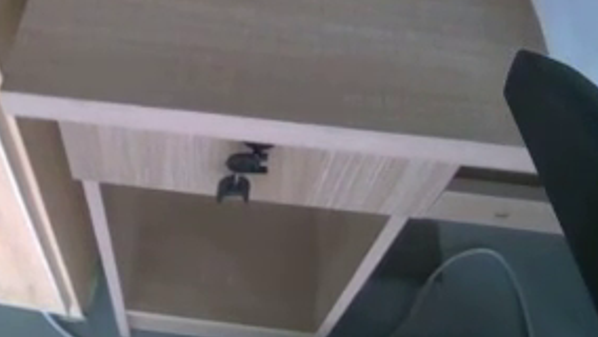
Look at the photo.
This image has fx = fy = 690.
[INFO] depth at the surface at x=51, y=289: 86.9 centimeters.
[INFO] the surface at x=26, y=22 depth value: 44.0 centimeters.
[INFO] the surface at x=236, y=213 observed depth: 103.3 centimeters.
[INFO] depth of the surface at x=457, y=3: 51.1 centimeters.
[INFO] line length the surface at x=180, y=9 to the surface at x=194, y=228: 58.2 centimeters.
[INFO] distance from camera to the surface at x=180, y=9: 46.6 centimeters.
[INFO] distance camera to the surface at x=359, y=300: 112.1 centimeters.
